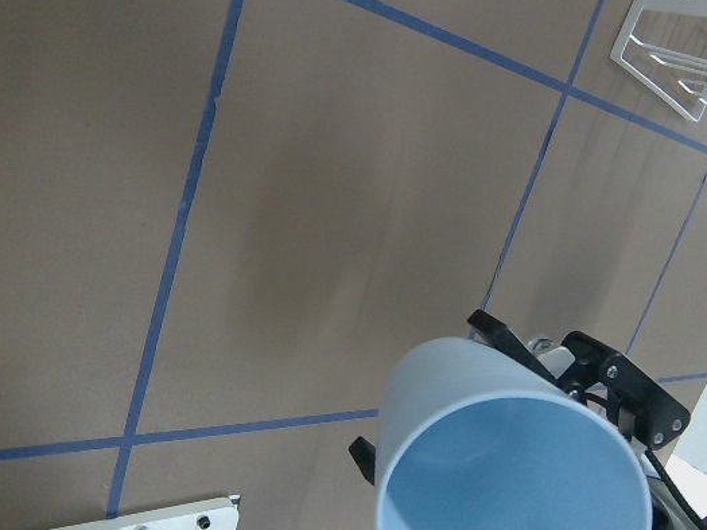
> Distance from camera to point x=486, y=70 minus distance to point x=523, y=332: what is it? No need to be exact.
about -8 in
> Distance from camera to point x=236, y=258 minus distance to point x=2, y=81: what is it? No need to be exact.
about 6 in
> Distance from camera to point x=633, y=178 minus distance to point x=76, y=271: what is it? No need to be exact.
about 15 in
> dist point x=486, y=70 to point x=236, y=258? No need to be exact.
about 12 in
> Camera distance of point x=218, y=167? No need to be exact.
about 19 in
